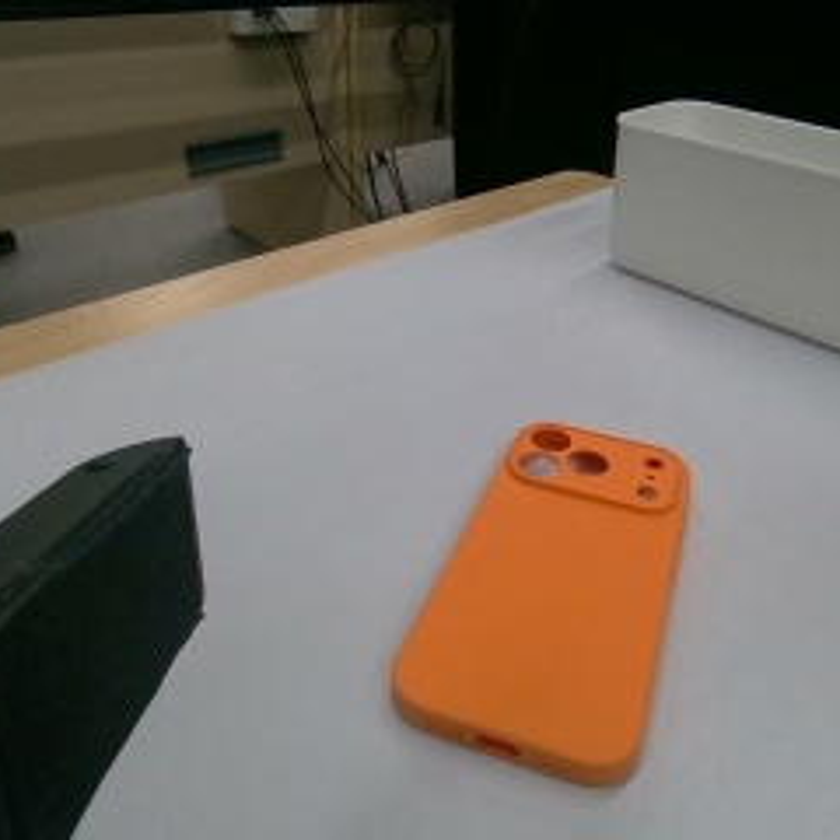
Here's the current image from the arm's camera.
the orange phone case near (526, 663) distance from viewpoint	23 cm
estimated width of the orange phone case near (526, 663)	7 cm
